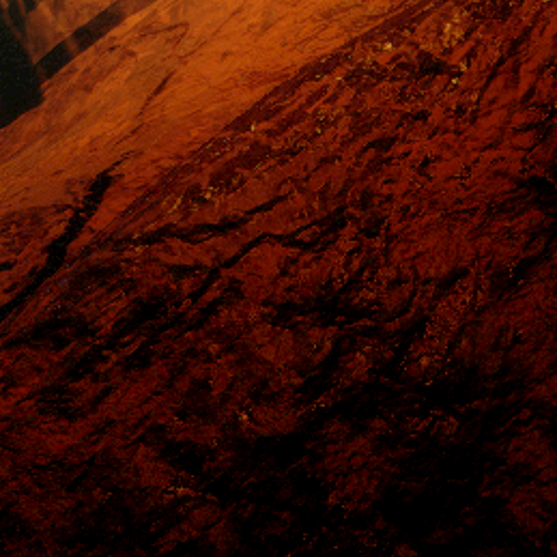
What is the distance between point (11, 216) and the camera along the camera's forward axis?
8.05 feet

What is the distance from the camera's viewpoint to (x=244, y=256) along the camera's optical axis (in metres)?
1.73

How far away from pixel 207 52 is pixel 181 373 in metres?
1.87

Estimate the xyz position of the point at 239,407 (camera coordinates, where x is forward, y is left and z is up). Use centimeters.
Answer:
(149, 7, -27)

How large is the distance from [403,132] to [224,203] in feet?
1.67

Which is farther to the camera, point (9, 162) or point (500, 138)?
point (9, 162)

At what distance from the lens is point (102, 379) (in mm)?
1621

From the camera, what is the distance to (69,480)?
4.94ft

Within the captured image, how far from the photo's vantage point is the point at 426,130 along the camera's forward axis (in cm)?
180

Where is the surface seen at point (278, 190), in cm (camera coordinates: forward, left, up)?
(185, -1, 23)

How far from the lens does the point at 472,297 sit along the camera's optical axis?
4.72 ft

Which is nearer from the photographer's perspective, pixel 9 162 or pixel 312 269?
pixel 312 269

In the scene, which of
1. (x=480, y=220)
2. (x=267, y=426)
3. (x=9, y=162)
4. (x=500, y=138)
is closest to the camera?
(x=267, y=426)

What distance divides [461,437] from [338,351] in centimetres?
34

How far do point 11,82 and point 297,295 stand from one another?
3.60 metres

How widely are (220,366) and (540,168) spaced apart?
86 cm

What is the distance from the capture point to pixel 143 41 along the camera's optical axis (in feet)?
11.6

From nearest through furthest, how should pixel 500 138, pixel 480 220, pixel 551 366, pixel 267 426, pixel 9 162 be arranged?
pixel 551 366 → pixel 267 426 → pixel 480 220 → pixel 500 138 → pixel 9 162

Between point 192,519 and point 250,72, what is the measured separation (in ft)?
5.84

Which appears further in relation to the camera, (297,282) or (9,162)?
(9,162)

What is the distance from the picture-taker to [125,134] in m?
2.72

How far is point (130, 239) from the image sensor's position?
191cm

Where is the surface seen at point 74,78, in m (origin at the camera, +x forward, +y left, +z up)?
(3.90, 1.00, 1.02)
